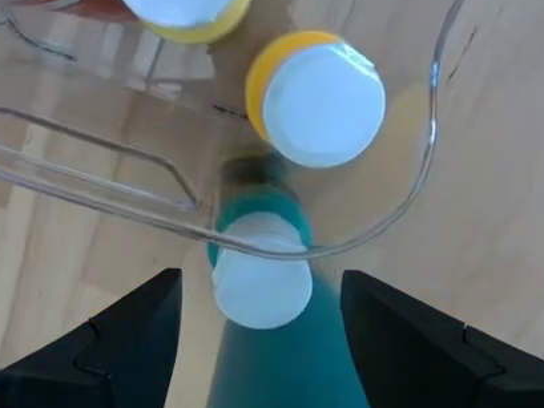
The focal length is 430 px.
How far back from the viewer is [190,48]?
18.5 cm

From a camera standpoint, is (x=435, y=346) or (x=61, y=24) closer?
(x=435, y=346)

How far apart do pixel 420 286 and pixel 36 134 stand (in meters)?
0.207

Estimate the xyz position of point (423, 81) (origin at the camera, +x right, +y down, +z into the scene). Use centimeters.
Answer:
(6.6, -5.3, 19.8)

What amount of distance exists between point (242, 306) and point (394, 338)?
0.150 ft

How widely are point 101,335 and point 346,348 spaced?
10.8 cm

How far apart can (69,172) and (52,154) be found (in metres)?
0.011

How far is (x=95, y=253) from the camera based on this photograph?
8.46 inches

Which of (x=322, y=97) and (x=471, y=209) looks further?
(x=471, y=209)

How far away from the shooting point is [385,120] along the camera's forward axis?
7.98 inches

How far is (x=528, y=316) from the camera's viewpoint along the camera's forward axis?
9.65 inches

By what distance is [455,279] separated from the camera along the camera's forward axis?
0.768 feet

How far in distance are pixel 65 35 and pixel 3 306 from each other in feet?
0.492

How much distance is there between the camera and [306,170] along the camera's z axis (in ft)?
0.682

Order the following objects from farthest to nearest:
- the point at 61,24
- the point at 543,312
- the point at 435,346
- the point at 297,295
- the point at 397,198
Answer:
the point at 543,312 > the point at 397,198 > the point at 61,24 > the point at 297,295 > the point at 435,346

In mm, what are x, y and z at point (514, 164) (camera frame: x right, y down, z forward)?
(112, -18, 215)

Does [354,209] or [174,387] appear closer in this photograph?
[354,209]

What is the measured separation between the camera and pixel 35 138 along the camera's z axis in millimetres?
193

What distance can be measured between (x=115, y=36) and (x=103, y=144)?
0.049 metres

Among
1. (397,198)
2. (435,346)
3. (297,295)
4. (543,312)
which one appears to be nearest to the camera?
(435,346)

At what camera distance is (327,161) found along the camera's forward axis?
10.1cm

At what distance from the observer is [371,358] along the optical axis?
3.56 inches

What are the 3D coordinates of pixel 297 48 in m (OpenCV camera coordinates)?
(0.005, -0.034, 0.097)
